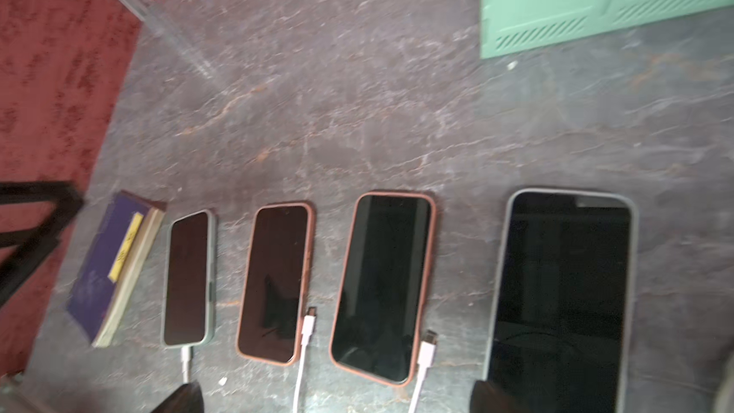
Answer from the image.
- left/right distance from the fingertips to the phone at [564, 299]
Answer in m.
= 0.159 to the right
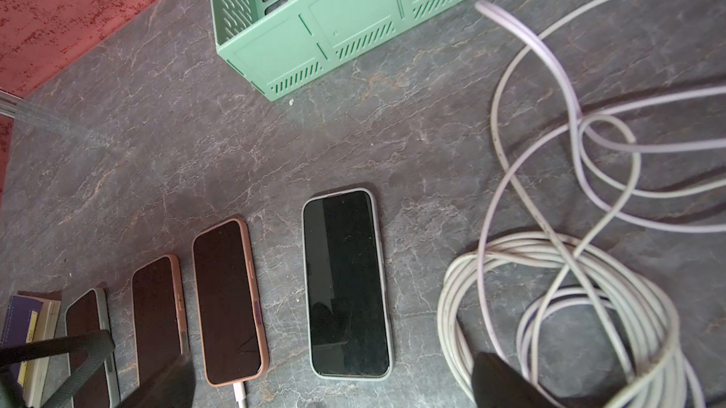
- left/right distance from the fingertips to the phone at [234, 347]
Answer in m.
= 0.096 to the left
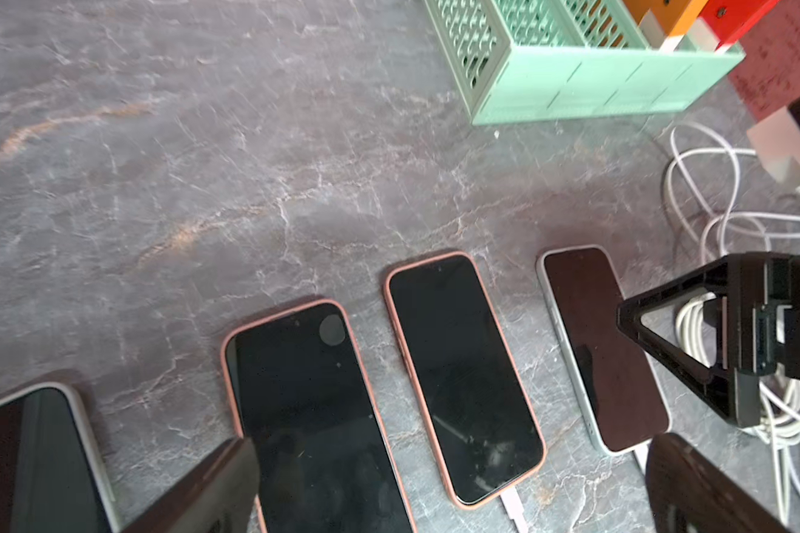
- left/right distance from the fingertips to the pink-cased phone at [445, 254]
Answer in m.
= 0.004 to the left
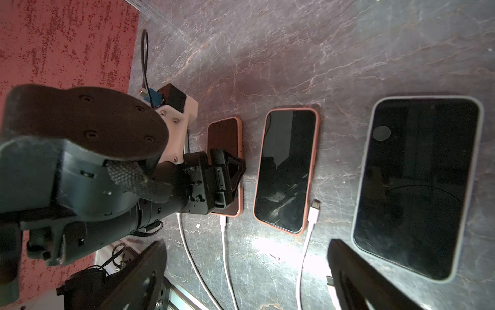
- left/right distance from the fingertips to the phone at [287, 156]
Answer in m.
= 0.056 to the right
